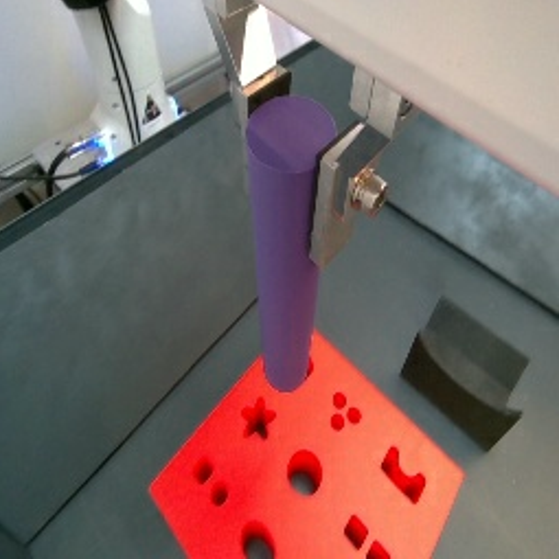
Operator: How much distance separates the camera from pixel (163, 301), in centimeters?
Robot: 44.1 centimeters or so.
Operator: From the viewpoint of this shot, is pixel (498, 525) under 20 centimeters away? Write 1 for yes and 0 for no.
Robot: 0
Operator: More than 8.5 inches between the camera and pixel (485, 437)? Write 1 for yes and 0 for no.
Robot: 1
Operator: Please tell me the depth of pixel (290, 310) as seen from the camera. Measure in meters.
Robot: 0.172 meters.
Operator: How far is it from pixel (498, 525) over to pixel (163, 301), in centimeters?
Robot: ~43.6 centimeters
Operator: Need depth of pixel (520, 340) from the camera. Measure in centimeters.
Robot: Its depth is about 50.1 centimeters.
